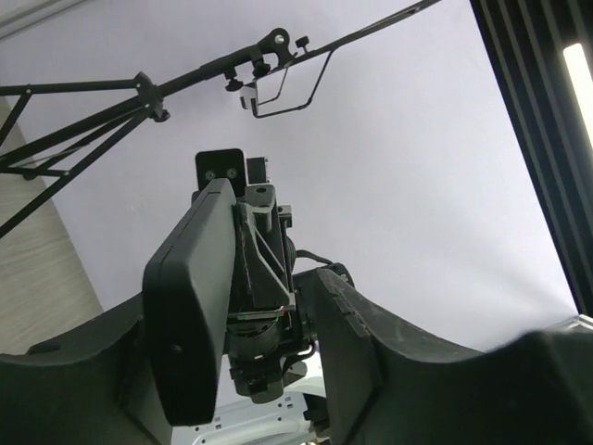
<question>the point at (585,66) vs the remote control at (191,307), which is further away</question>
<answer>The point at (585,66)</answer>
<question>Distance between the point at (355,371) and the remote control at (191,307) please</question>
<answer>Roughly 3.6 centimetres</answer>
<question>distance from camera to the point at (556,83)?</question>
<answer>Roughly 230.8 centimetres</answer>
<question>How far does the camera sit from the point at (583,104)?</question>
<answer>Roughly 219.2 centimetres</answer>
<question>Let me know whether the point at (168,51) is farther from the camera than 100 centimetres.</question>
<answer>No</answer>
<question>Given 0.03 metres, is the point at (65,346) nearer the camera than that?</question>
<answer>No</answer>
